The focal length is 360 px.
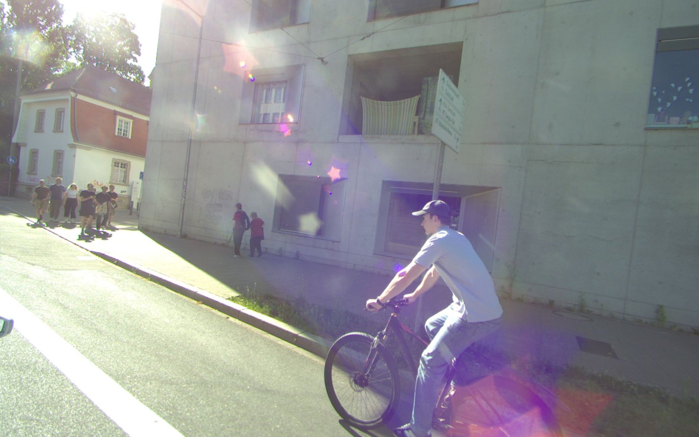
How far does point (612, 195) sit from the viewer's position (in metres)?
8.01

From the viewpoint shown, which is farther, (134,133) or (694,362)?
(134,133)

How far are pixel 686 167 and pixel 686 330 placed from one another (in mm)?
3217

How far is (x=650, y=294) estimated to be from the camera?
7660mm

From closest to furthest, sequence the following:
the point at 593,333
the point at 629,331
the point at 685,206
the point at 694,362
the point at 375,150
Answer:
the point at 694,362
the point at 593,333
the point at 629,331
the point at 685,206
the point at 375,150

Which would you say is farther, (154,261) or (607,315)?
(154,261)

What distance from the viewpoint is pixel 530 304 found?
8.46 metres

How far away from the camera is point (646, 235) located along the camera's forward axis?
772 cm

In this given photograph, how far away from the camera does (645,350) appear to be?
578 cm

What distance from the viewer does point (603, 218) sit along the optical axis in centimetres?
809

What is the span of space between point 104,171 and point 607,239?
32.0m

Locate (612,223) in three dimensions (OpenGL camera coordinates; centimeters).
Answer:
(582, 10, -800)

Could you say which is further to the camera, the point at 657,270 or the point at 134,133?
the point at 134,133

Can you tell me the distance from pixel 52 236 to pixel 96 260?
4.80m

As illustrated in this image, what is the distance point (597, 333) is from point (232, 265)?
8.15 metres

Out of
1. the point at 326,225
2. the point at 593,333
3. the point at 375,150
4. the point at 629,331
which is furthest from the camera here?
the point at 326,225

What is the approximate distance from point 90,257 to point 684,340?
13.3m

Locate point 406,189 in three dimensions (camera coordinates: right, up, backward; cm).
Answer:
(163, 110, -1063)

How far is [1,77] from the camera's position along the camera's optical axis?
36267 mm

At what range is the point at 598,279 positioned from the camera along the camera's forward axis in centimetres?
809

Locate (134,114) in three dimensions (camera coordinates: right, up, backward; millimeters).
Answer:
(-17877, 9053, -29585)

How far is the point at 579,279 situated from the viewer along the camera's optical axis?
27.1 feet

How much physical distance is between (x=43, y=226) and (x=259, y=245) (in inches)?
388
